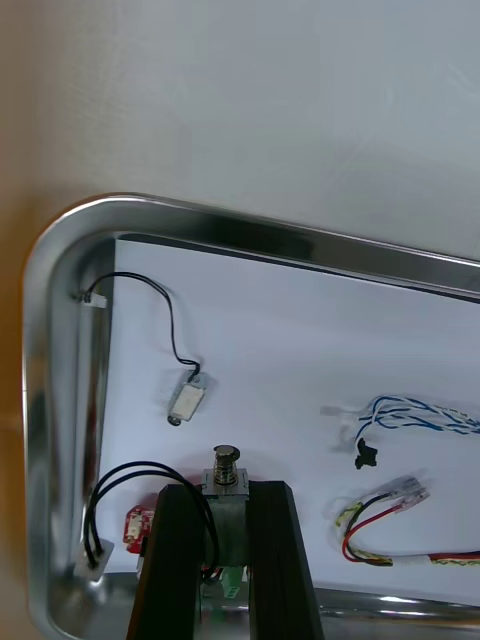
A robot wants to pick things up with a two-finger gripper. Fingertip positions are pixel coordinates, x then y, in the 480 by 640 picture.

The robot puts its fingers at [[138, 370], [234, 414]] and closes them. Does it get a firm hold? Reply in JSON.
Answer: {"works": true}

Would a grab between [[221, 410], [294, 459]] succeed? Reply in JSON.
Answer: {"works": false, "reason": "misses"}

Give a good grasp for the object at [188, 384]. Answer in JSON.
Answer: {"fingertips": [[152, 385], [216, 411]]}

